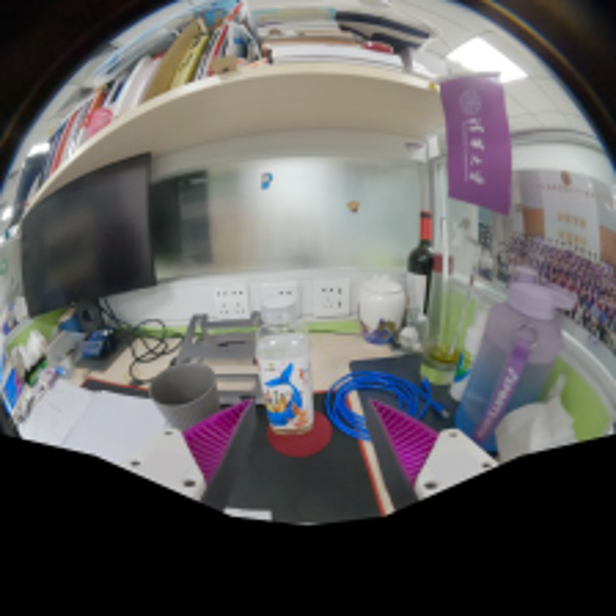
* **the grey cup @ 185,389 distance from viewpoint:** 10.6 inches.
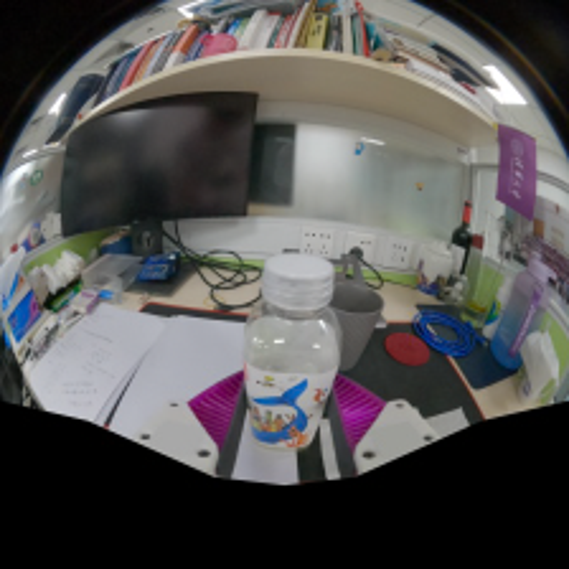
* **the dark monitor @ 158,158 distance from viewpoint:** 15.1 inches.
